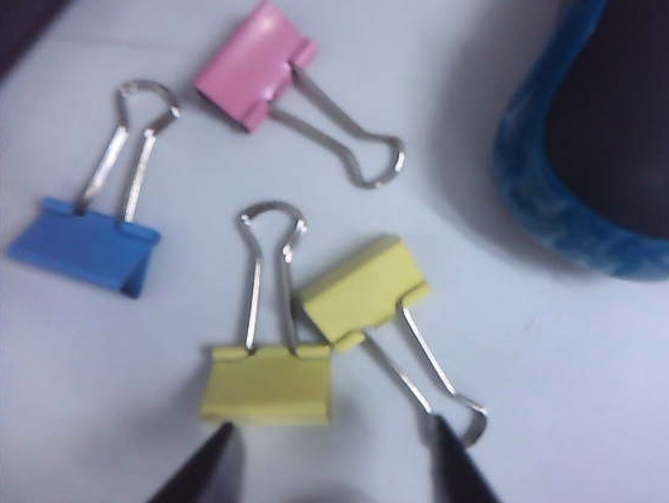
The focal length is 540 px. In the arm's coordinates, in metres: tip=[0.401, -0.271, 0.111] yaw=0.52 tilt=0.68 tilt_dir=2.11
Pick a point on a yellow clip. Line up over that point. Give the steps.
Yellow clip: at (356, 298)
Where the gripper would land: (349, 406)
Gap right in the picture ≈ 0.001 m
Gap up in the picture ≈ 0.024 m
Picture right, in the arm's axes = (cos(yaw), sin(yaw)) = (cos(0.52), sin(0.52)) = (0.868, 0.497)
Picture up, in the arm's axes = (-sin(yaw), cos(yaw)) = (-0.497, 0.868)
Move = gap right × picture right + gap up × picture up = 0.001 × (0.868, 0.497) + 0.024 × (-0.497, 0.868) = (-0.011, 0.021) m
New position = tip + move = (0.401, -0.271) + (-0.011, 0.021) = (0.390, -0.250) m
Length of the move = √((-0.011)² + 0.021²) = 0.024 m
Lined up before moving (within 0.02 m)? 0.024 ≥ 0.02, so no
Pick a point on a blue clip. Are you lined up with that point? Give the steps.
Blue clip: at (95, 247)
Where the gripper would land: (349, 406)
Gap right in the picture ≈ -0.055 m
Gap up in the picture ≈ 0.034 m
Picture right, in the arm's axes = (cos(yaw), sin(yaw)) = (cos(0.52), sin(0.52)) = (0.868, 0.497)
Picture up, in the arm's axes = (-sin(yaw), cos(yaw)) = (-0.497, 0.868)
Move = gap right × picture right + gap up × picture up = -0.055 × (0.868, 0.497) + 0.034 × (-0.497, 0.868) = (-0.065, 0.002) m
New position = tip + move = (0.401, -0.271) + (-0.065, 0.002) = (0.336, -0.269) m
Length of the move = √((-0.065)² + 0.002²) = 0.065 m
Lined up (within 0.02 m)? 0.065 ≥ 0.02, so no
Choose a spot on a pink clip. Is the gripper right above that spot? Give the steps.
Pink clip: at (247, 76)
Where the gripper would land: (349, 406)
Gap right in the picture ≈ -0.025 m
Gap up in the picture ≈ 0.073 m
Picture right, in the arm's axes = (cos(yaw), sin(yaw)) = (cos(0.52), sin(0.52)) = (0.868, 0.497)
Picture up, in the arm's axes = (-sin(yaw), cos(yaw)) = (-0.497, 0.868)
Move = gap right × picture right + gap up × picture up = -0.025 × (0.868, 0.497) + 0.073 × (-0.497, 0.868) = (-0.058, 0.051) m
New position = tip + move = (0.401, -0.271) + (-0.058, 0.051) = (0.343, -0.220) m
Length of the move = √((-0.058)² + 0.051²) = 0.077 m
Lined up (within 0.02 m)? 0.077 ≥ 0.02, so no
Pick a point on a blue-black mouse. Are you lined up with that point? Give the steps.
Blue-black mouse: at (627, 163)
Where the gripper would land: (349, 406)
Gap right in the picture ≈ 0.051 m
Gap up in the picture ≈ 0.049 m
Picture right, in the arm's axes = (cos(yaw), sin(yaw)) = (cos(0.52), sin(0.52)) = (0.868, 0.497)
Picture up, in the arm's axes = (-sin(yaw), cos(yaw)) = (-0.497, 0.868)
Move = gap right × picture right + gap up × picture up = 0.051 × (0.868, 0.497) + 0.049 × (-0.497, 0.868) = (0.020, 0.068) m
New position = tip + move = (0.401, -0.271) + (0.020, 0.068) = (0.421, -0.203) m
Length of the move = √(0.020² + 0.068²) = 0.071 m
Lined up (within 0.02 m)? 0.071 ≥ 0.02, so no
